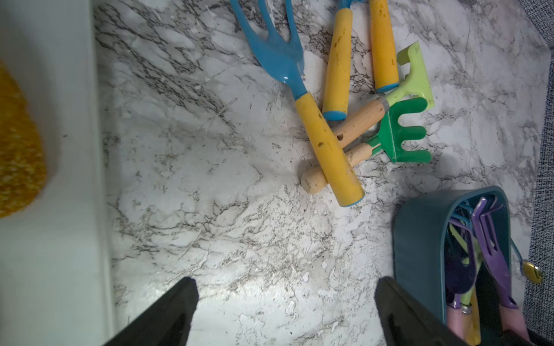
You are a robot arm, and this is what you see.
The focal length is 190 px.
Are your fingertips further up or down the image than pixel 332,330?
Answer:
up
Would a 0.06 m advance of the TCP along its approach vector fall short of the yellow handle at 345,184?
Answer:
yes
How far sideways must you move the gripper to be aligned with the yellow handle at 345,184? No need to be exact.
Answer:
0.05 m to the right
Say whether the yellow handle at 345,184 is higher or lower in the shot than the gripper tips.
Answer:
higher
